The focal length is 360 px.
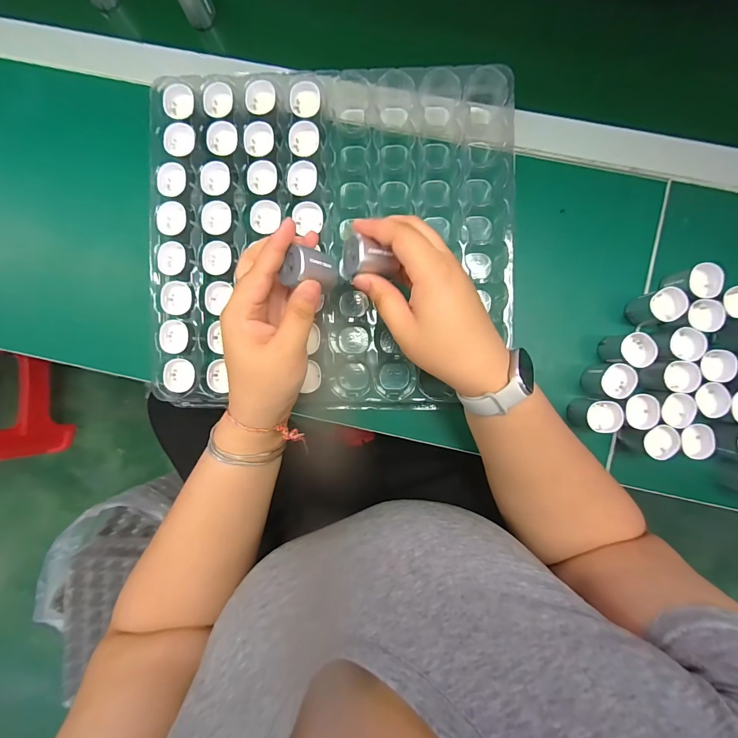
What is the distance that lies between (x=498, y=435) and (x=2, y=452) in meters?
1.287

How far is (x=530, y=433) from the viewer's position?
0.871ft

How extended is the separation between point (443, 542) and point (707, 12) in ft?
3.992

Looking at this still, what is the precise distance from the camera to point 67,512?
1145 millimetres

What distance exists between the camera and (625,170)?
0.345m

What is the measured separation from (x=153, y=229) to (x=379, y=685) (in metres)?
0.378

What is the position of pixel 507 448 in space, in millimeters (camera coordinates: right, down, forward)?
(110, 63, 280)

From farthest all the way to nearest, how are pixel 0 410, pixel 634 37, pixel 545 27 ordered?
pixel 0 410, pixel 545 27, pixel 634 37

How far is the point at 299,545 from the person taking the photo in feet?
0.926

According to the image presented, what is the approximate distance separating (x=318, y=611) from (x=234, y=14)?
5.734ft

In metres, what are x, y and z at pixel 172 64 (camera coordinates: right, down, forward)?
(-0.231, -0.357, 0.419)

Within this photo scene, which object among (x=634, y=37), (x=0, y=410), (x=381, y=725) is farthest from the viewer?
(x=0, y=410)

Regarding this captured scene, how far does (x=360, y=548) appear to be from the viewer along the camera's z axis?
0.253 metres

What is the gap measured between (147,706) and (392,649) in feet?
0.539

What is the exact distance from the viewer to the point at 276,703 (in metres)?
0.184

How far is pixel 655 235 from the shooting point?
0.342 m

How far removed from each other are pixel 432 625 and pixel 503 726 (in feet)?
0.169

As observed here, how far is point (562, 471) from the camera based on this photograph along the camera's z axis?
0.276 metres

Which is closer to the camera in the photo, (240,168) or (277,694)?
(277,694)

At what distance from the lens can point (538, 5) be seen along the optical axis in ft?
3.237

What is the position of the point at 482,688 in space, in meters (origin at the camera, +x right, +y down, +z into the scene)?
(0.053, 0.149, 0.167)

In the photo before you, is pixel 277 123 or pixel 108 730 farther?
pixel 277 123

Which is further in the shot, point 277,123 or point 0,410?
point 0,410
